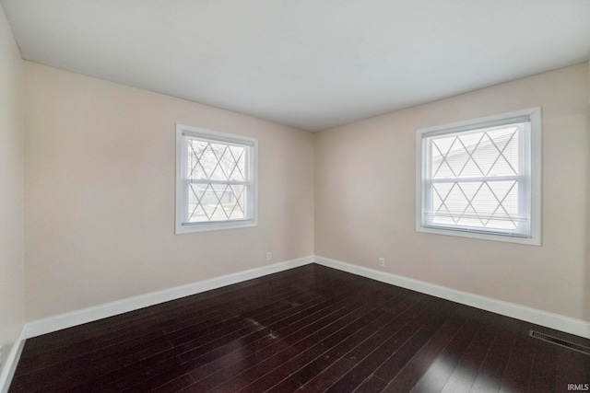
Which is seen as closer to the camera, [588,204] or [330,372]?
[330,372]

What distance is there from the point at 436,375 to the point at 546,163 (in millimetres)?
2323

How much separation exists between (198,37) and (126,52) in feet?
2.41

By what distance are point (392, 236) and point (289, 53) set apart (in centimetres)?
283

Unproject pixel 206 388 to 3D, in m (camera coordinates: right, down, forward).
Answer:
(-0.59, 1.30, 1.63)

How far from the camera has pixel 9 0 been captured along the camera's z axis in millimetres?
1563

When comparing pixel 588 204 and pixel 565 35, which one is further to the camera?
pixel 588 204

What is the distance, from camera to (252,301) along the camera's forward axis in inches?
119

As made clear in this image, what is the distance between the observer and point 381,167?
3.77m

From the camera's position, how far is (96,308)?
2.55 m

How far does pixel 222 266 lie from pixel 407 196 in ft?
9.43

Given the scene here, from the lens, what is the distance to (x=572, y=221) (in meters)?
2.32

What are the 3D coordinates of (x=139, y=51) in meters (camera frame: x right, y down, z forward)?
(-1.36, -1.27, 2.11)

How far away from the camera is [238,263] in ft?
12.2

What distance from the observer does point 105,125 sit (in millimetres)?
2617

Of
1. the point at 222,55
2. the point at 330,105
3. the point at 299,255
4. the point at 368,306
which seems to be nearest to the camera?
the point at 222,55

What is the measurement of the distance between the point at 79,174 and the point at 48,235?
0.64 m

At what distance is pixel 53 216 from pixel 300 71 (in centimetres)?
283

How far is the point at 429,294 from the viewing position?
3.22 metres

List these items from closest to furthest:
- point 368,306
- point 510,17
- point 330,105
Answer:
point 510,17 < point 368,306 < point 330,105

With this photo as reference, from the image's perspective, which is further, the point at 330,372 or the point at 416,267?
the point at 416,267

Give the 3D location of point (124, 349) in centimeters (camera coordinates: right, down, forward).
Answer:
(-144, 130, 205)

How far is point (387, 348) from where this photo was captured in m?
2.09
